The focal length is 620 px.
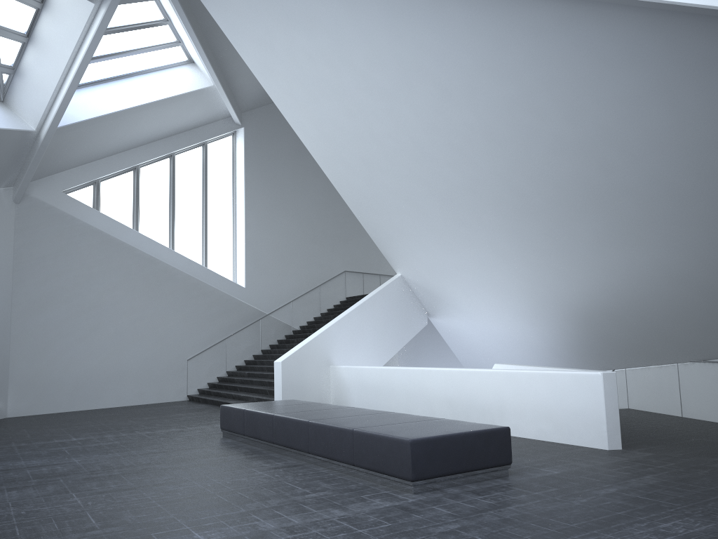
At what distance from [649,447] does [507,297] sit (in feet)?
21.5

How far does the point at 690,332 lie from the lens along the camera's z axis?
11.2m

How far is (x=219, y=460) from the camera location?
8912 mm

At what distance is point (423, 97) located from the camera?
10.8m

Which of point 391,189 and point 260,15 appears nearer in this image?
point 260,15

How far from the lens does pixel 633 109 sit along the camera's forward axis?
796 centimetres

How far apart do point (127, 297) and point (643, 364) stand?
1410 centimetres

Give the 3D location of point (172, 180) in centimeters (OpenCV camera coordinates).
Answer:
(-623, -296, 2074)

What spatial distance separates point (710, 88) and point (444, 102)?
174 inches

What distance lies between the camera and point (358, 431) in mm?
7419

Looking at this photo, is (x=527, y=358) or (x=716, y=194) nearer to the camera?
(x=716, y=194)

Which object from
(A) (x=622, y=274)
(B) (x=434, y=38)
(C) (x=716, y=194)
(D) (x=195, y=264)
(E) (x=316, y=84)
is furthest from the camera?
(D) (x=195, y=264)

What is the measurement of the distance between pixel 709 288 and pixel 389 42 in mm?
6476

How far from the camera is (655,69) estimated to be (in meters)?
7.28

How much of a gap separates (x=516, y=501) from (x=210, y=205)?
17.8 m

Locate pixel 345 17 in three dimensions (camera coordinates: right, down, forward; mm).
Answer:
(-230, -4227, 10457)

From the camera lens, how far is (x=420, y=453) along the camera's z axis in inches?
260

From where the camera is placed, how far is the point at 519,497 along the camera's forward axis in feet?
20.7

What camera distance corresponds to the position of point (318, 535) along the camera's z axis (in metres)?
5.21

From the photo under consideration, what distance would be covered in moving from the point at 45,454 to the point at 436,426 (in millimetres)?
6426

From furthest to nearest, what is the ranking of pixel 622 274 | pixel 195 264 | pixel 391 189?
1. pixel 195 264
2. pixel 391 189
3. pixel 622 274

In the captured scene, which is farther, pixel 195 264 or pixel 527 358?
pixel 195 264

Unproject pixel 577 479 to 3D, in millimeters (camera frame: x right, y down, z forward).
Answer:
(2463, 2368, 7013)
